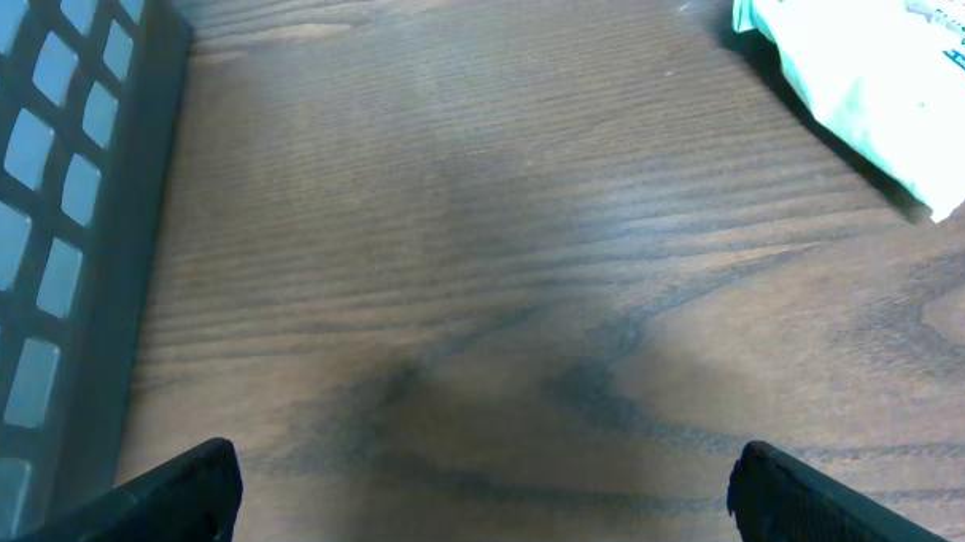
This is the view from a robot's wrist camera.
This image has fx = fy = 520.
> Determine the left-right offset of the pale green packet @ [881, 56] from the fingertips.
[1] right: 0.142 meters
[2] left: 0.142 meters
[1]
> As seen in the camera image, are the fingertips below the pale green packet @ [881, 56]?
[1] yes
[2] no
[1]
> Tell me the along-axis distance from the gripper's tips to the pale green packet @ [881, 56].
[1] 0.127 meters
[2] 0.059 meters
[1]
